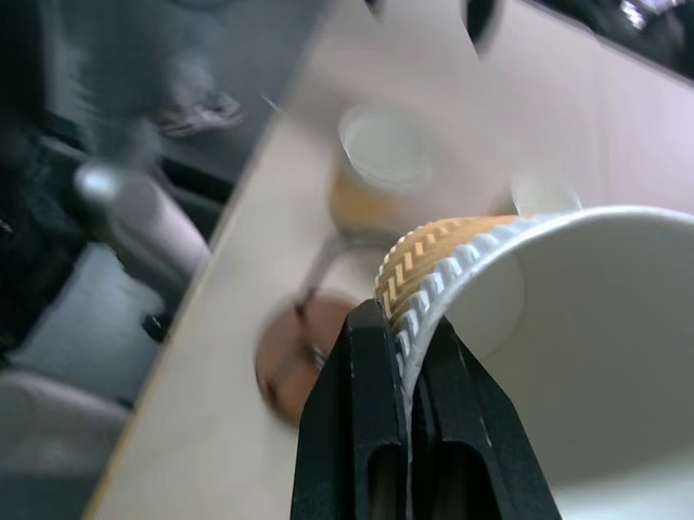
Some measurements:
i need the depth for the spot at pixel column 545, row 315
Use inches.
5.0 inches.
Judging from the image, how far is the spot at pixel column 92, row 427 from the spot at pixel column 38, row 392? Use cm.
7.1 centimetres.
